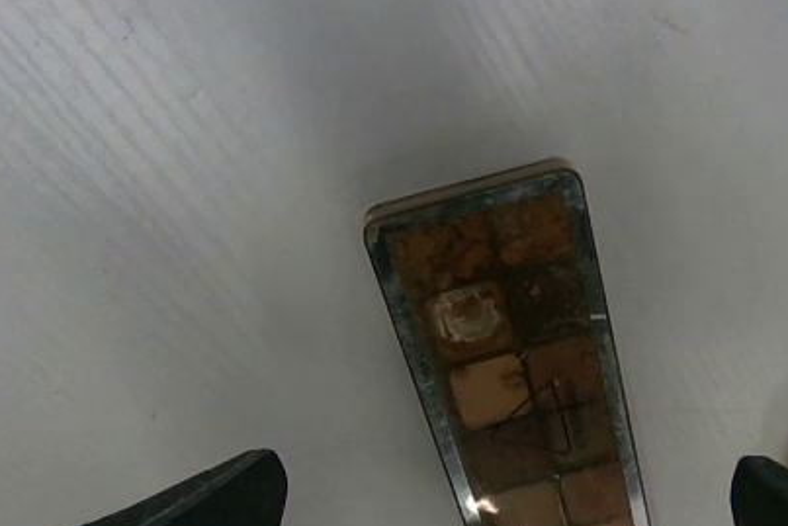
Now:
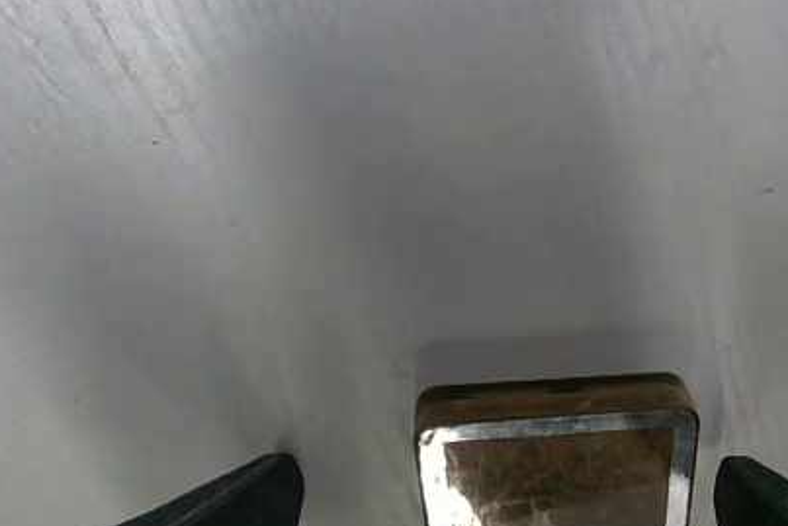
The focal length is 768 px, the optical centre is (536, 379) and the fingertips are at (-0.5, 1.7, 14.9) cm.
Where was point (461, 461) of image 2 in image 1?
[404, 252]
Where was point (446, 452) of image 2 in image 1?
[390, 244]
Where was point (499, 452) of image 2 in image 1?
[432, 238]
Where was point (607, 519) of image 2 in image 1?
[539, 295]
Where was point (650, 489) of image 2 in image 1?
[565, 259]
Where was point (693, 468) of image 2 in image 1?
[591, 227]
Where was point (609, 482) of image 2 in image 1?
[529, 256]
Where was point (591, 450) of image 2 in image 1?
[505, 225]
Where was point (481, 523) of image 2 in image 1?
[440, 321]
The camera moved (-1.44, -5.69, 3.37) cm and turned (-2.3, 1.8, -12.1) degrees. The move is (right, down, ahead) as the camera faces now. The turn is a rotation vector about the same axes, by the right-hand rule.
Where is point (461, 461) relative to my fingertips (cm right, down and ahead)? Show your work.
Match in image 1: (404, 252)
Lens distortion: small
Without the rotation = (404, 252) rotated by (2.3, -1.8, 12.1) degrees = (411, 192)
Disparity in y = 192 - 461 = -269 px
Pixels from centre = 192 - 379 = -187 px
Depth = (focal length * move down - pixels from centre * move ahead) / disparity = (768 * (-5.69) - (-187) * 3.37) / (-269) = (-4369.92 - (-630.19)) / (-269) = -3739.73 / (-269) = 13.9 cm
Right of the camera = (x - centre x) * depth / focal length = (461 - 536) * 13.9 / 768 = -1.4 cm
Down from the camera = (y - centre y) * depth / focal length = (461 - 379) * 13.9 / 768 = 1.5 cm
From the fingertips = (right, down, depth) - fingertips = (-1.4, 1.5, 13.9) - (-0.5, 1.7, 14.9) = (-0.9, -0.2, -1.0) cm
Between the fingers? yes
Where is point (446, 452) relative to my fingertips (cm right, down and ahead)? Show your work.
Match in image 1: (390, 244)
Lens distortion: small
Without the rotation = (390, 244) rotated by (2.3, -1.8, 12.1) degrees = (399, 181)
Disparity in y = 181 - 452 = -271 px
Pixels from centre = 181 - 379 = -198 px
Depth = (focal length * move down - pixels from centre * move ahead) / disparity = (768 * (-5.69) - (-198) * 3.37) / (-271) = (-4369.92 - (-667.26)) / (-271) = -3702.66 / (-271) = 13.7 cm
Right of the camera = (x - centre x) * depth / focal length = (446 - 536) * 13.7 / 768 = -1.6 cm
Down from the camera = (y - centre y) * depth / focal length = (452 - 379) * 13.7 / 768 = 1.3 cm
From the fingertips = (right, down, depth) - fingertips = (-1.6, 1.3, 13.7) - (-0.5, 1.7, 14.9) = (-1.1, -0.4, -1.2) cm
Between the fingers? maybe
